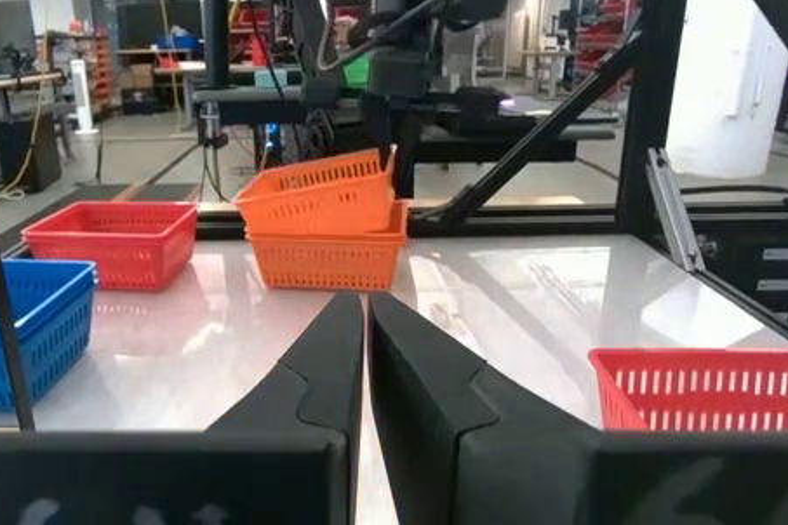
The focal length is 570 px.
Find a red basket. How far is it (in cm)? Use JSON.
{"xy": [66, 235], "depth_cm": 54.4}
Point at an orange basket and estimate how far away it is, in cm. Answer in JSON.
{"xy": [326, 195], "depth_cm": 53.9}
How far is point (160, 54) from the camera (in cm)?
417.6
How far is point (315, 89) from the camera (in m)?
0.542
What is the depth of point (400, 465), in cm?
7.8
